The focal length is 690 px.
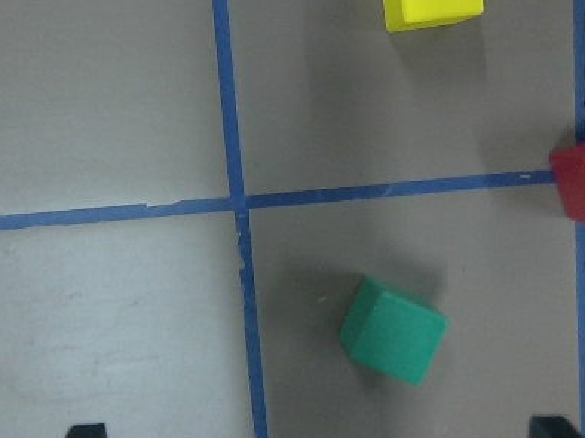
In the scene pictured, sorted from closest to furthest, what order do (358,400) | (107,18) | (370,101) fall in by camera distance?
(107,18) → (370,101) → (358,400)

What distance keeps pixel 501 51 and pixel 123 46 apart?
255mm

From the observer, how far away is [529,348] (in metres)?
0.51

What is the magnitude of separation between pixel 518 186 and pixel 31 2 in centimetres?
35.2

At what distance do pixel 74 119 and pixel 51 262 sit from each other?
9.8 cm

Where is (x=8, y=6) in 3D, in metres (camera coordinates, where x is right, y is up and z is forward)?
(-0.184, 0.137, 0.432)

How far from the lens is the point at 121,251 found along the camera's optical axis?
1.530 ft

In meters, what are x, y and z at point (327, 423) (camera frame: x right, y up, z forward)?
(0.025, -0.147, 0.502)

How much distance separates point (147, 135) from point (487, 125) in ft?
0.77

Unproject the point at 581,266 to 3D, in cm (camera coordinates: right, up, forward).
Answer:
(20.6, -3.4, 50.5)

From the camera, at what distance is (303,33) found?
45.6cm

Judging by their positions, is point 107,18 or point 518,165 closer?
point 107,18

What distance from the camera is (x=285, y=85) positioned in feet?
1.51

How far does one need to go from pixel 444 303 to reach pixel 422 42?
183mm

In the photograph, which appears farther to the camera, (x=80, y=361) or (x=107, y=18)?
(x=80, y=361)

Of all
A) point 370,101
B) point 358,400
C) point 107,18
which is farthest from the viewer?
point 358,400

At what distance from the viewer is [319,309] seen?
488mm

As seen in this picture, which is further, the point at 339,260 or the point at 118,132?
the point at 339,260

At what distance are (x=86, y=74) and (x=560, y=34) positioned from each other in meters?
0.32

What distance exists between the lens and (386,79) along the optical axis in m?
0.47

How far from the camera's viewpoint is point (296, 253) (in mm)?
480

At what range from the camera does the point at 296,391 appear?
0.50 m

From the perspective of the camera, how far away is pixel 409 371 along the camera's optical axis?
452 millimetres
